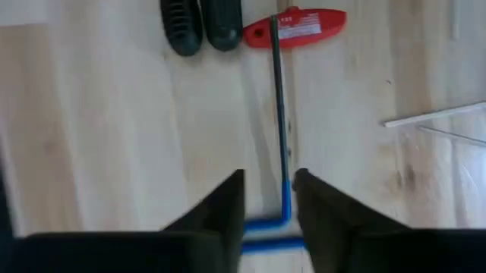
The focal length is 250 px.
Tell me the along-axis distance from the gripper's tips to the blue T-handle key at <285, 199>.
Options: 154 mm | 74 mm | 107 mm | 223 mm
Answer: 74 mm
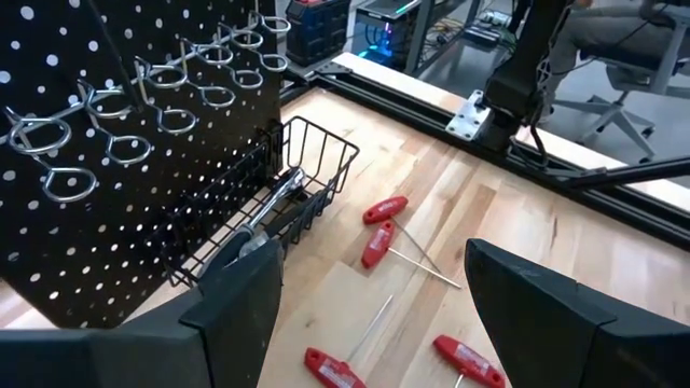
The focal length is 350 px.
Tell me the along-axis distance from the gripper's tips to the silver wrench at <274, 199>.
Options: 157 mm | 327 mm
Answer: 327 mm
